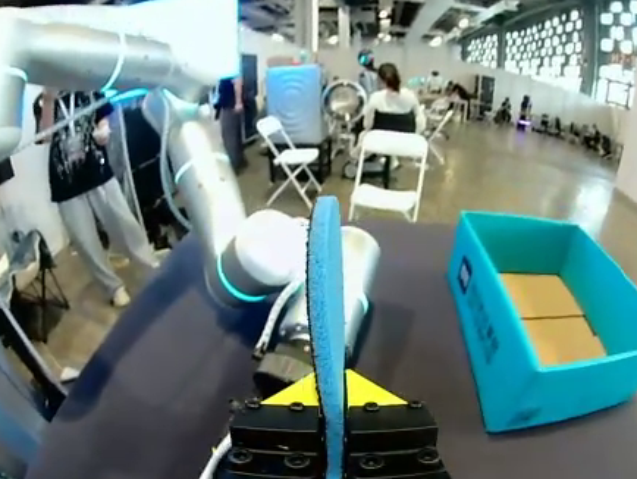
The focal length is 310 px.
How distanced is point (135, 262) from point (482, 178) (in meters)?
3.752

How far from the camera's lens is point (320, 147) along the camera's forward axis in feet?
10.227

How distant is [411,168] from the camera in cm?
352.3

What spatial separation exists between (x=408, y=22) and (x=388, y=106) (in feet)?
18.247

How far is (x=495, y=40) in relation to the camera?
5167 mm

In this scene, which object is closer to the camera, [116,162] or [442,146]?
[116,162]

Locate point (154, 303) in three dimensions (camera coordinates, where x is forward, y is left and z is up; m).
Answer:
(0.550, 0.330, -0.123)

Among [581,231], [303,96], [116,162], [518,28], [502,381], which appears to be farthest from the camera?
[518,28]

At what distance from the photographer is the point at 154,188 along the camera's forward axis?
2690mm

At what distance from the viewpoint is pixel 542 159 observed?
4377mm

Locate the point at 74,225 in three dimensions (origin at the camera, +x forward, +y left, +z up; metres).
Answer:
(1.354, 1.392, 0.104)

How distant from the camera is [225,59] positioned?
166.9cm

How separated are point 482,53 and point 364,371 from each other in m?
7.721

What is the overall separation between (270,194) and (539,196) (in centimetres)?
312.9

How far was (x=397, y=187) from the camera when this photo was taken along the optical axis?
2.990 m

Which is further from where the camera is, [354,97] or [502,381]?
[354,97]

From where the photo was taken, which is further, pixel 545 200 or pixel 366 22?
pixel 366 22

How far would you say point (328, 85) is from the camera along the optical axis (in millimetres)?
2915

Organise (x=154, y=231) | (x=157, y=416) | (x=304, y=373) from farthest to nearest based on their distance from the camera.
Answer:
(x=154, y=231) → (x=157, y=416) → (x=304, y=373)

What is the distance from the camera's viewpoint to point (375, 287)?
22.90 inches

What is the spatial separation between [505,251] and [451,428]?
1.291 feet

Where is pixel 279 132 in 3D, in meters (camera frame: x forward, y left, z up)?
(3.042, 0.406, 1.096)

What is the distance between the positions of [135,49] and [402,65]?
6.965m
